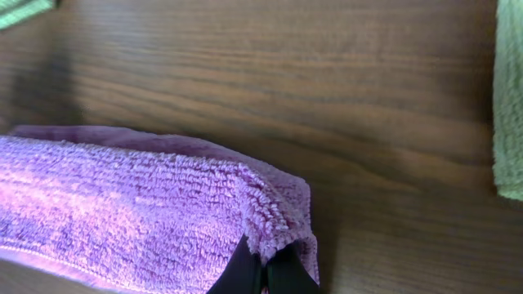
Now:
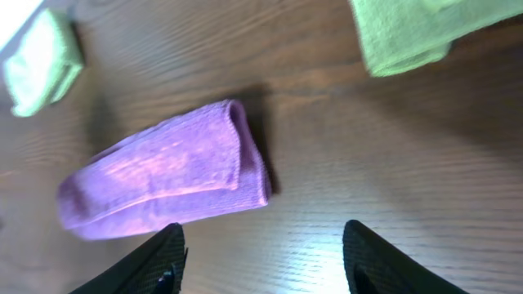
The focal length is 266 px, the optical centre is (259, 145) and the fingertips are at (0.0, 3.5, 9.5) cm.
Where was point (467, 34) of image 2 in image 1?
out of view
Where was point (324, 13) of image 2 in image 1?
[436, 90]
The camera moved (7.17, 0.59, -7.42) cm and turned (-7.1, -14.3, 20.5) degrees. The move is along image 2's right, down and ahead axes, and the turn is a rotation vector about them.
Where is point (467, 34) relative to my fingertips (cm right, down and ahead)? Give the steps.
Same point in image 1: out of view, so can't triangulate
Depth by eye ≈ 14.9 cm
Right of the camera ≈ 11.8 cm
Down from the camera ≈ -6.3 cm
Offset = (right, down, depth) − fingertips = (11.8, -6.3, 14.9) − (0.0, 3.5, 9.5) = (11.8, -9.8, 5.4) cm
Between the fingers? no
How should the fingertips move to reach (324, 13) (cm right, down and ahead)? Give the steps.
Same point in image 1: (436, 90)
Lens distortion: small
With the camera's turn undone = (436, 90) rotated by (7.1, 14.3, -20.5) degrees = (517, -54)
Shift in x = 517 − 324 = 193 px
Pixels from centre = 517 − 259 = 258 px
Depth = (focal length × move right − pixels from centre × move ahead) / shift = (266 × 7.17 − 258 × (-7.42)) / 193 = (1907.22 − (-1914.36)) / 193 = 3821.58 / 193 = 19.8 cm
Right of the camera = (x − centre x) × depth / focal length = (324 − 259) × 19.8 / 266 = 4.8 cm
Down from the camera = (y − centre y) × depth / focal length = (13 − 145) × 19.8 / 266 = -9.8 cm
Offset = (right, down, depth) − fingertips = (4.8, -9.8, 19.8) − (0.0, 3.5, 9.5) = (4.8, -13.3, 10.3) cm
Between the fingers? no
